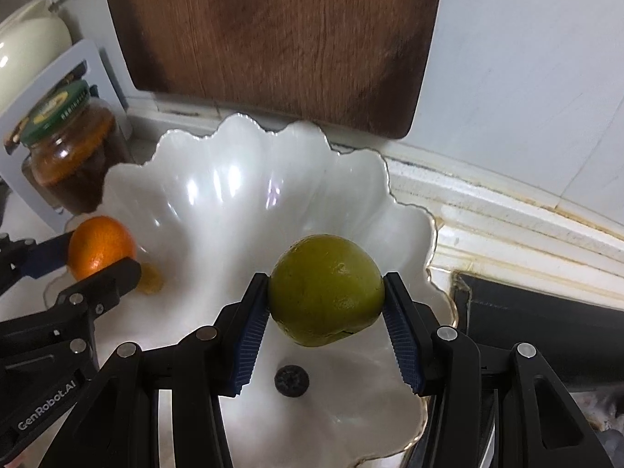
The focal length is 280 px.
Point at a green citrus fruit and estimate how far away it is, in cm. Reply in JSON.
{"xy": [326, 289], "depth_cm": 9.3}
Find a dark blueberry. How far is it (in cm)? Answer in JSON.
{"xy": [292, 381], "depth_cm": 15.3}
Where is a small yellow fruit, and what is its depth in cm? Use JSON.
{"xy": [152, 277], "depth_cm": 19.1}
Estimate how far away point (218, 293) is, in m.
0.204
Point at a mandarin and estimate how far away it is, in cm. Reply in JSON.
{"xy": [100, 245], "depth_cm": 11.2}
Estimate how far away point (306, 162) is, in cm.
23.1
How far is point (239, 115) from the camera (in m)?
0.227
